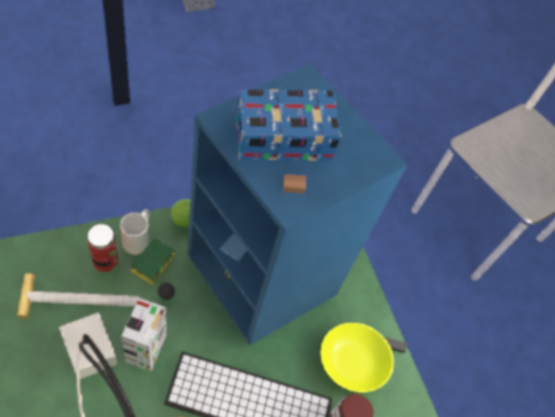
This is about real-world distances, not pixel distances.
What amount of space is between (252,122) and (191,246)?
0.54m

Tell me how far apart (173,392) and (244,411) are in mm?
163

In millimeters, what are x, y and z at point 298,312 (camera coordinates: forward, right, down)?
(1495, 48, 246)

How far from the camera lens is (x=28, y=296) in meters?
1.42

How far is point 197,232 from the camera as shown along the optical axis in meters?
1.49

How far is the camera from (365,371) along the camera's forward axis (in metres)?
1.48

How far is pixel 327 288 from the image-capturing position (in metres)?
1.48

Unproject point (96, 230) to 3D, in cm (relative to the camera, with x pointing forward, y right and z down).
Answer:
(142.8, -42.5, 5.0)

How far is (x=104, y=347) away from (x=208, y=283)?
0.31 metres

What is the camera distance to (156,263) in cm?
152.0

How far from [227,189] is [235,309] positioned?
0.36 metres

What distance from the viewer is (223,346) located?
57.50 inches

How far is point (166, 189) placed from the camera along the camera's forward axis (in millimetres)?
2759

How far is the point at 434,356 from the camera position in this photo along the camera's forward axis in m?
2.52

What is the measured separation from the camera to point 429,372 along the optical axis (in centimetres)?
247.5

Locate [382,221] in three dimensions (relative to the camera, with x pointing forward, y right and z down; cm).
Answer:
(283.5, 45.0, 5.8)
